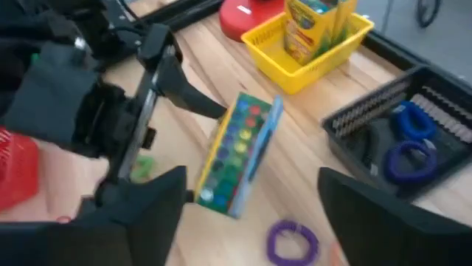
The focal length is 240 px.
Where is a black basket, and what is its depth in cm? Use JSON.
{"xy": [430, 87], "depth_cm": 28.6}
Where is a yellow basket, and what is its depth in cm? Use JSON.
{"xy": [292, 74], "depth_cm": 29.9}
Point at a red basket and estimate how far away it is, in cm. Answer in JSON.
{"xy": [18, 148], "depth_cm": 32.0}
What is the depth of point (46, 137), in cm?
13.3
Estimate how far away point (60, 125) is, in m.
0.134
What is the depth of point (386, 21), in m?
1.562
